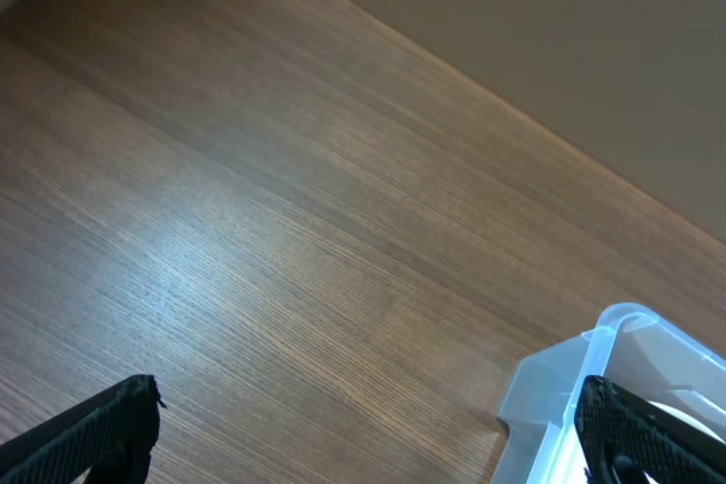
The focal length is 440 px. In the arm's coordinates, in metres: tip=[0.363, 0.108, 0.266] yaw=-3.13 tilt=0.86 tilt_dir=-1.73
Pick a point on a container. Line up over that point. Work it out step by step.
Container: at (636, 350)
Spot straight below the gripper: (298, 411)
Offset right in the picture ≈ 0.226 m
Offset up in the picture ≈ 0.042 m
Picture right, in the arm's axes = (cos(yaw), sin(yaw)) = (cos(-3.13), sin(-3.13)) = (-1.000, -0.012)
Picture up, in the arm's axes = (-sin(yaw), cos(yaw)) = (0.012, -1.000)
Move = offset right × picture right + offset up × picture up = 0.226 × (-1.000, -0.012) + 0.042 × (0.012, -1.000) = (-0.225, -0.045) m
Target = tip + move = (0.363, 0.108) + (-0.225, -0.045) = (0.138, 0.063) m
Length of the move = √((-0.225)² + (-0.045)²) = 0.229 m
Lined up before the move (within 0.02 m)? 0.229 ≥ 0.02, so no
